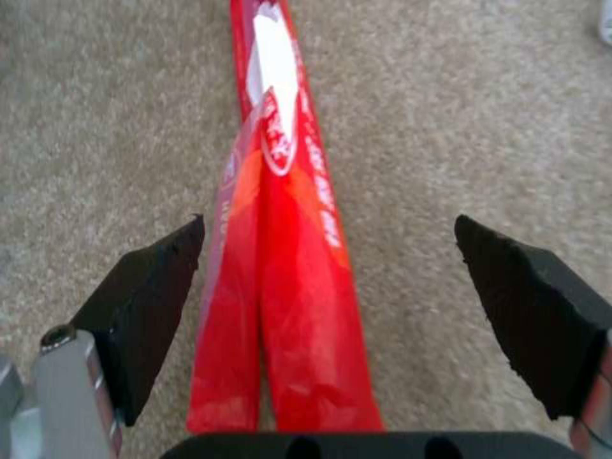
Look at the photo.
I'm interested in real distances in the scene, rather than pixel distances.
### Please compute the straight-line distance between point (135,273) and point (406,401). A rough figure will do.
13 cm.

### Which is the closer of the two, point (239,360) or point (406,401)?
Point (239,360).

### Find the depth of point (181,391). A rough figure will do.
15 cm.

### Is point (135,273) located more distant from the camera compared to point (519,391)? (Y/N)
N.

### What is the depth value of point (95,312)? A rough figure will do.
7 cm.

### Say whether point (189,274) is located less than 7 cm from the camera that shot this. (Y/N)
N.

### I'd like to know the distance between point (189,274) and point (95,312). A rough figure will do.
4 cm.

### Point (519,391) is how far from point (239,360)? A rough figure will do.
13 cm.

